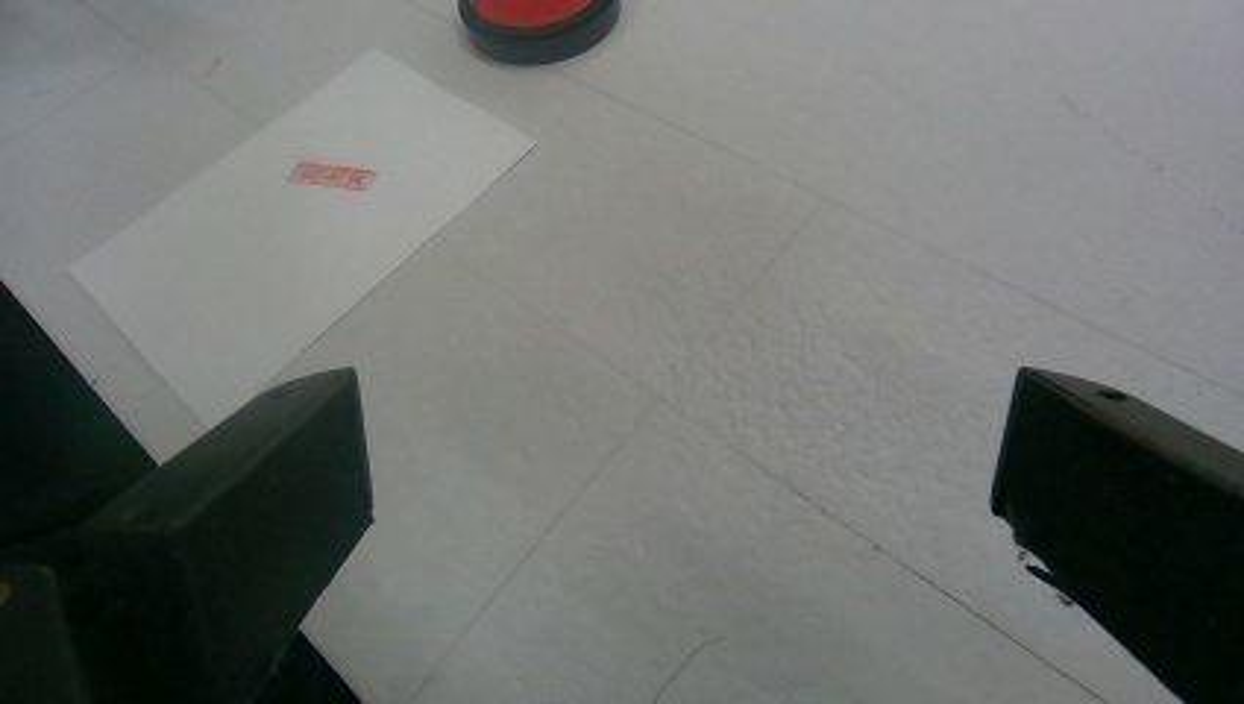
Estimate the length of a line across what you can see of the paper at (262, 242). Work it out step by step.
True size ≈ 14.6 cm
Edges: (142, 349), (436, 88)
Size in the image = √((436 - 142)² + (349 - 88)²) = 393 px
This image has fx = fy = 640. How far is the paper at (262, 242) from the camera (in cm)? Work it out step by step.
Distance from the camera = focal length · true size / size in the image = 640 · 14.6 / 393 = 23.8 cm
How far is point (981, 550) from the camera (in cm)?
15.6
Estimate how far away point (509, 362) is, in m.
0.196
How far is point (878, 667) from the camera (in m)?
0.147
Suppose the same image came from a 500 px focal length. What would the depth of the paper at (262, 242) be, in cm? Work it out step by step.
Distance from the camera = focal length · true size / size in the image = 500 · 14.6 / 393 = 18.6 cm
